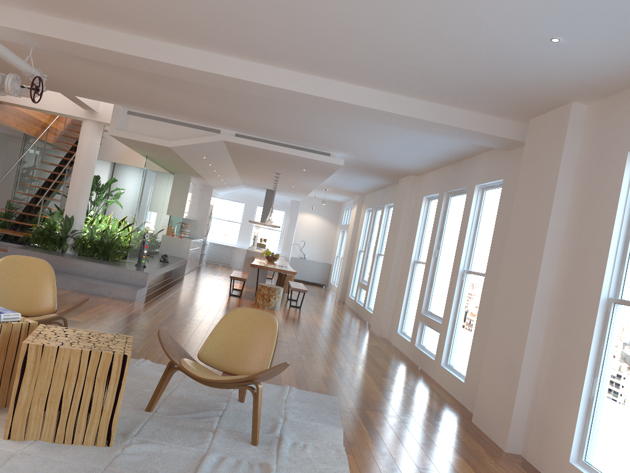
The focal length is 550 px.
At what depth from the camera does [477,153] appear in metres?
6.35

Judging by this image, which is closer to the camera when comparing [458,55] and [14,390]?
[14,390]

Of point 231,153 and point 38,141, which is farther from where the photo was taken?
point 38,141

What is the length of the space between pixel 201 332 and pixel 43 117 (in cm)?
663

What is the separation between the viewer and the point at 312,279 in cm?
1712

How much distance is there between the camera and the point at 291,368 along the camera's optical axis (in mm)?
5630

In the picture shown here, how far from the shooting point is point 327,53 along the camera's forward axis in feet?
14.0

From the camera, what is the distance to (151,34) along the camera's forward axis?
4661 millimetres

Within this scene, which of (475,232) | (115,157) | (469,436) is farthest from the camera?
(115,157)

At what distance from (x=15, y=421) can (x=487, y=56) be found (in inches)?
143

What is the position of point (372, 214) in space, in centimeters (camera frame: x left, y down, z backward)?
(-129, -50, -1219)

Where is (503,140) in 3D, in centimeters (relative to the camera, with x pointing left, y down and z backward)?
(-181, -92, -523)

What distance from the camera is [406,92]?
4.87 m

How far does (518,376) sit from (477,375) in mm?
1057

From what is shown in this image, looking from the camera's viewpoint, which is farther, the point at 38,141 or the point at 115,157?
the point at 115,157

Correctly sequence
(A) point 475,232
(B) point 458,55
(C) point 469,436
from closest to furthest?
1. (B) point 458,55
2. (C) point 469,436
3. (A) point 475,232

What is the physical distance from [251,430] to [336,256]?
13.1m

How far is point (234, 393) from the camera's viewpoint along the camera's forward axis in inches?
171

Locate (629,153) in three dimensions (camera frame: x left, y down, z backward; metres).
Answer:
(-2.12, -0.56, -3.69)

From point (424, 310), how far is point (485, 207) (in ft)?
6.05

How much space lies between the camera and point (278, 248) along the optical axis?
18.0m

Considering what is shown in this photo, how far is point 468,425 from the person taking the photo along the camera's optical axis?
15.8 feet

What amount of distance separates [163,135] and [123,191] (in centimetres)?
504
